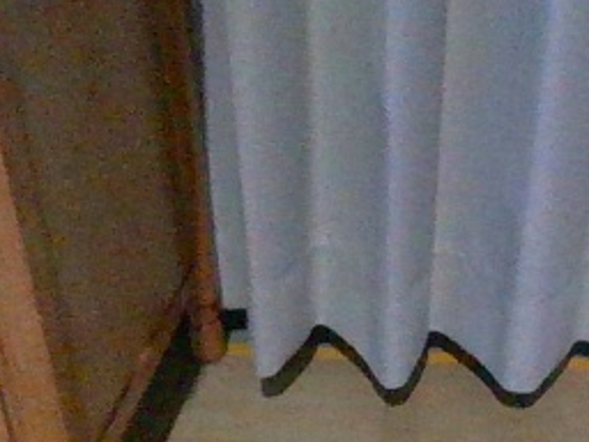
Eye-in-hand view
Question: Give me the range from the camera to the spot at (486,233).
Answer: 88.5 centimeters

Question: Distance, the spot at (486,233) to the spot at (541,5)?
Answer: 22.7 centimeters

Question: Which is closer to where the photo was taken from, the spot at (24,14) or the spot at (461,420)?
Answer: The spot at (24,14)

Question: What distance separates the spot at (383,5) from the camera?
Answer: 80.1 centimeters

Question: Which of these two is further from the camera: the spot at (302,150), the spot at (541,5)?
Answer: The spot at (302,150)

